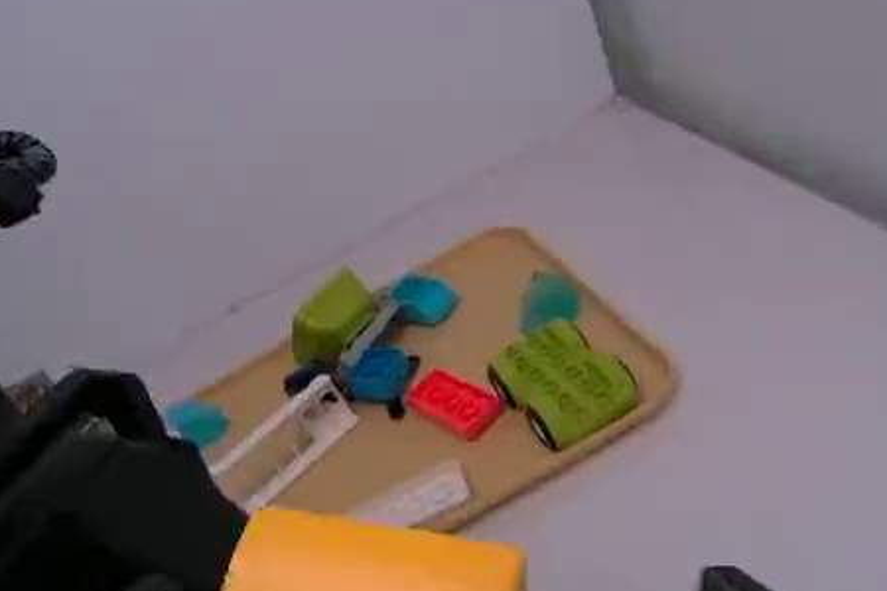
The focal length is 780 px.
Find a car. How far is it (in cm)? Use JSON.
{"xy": [574, 389], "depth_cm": 44.7}
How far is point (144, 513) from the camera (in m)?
0.118
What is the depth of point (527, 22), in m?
0.710
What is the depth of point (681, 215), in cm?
57.9
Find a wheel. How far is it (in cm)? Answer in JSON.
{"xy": [535, 418], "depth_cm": 44.4}
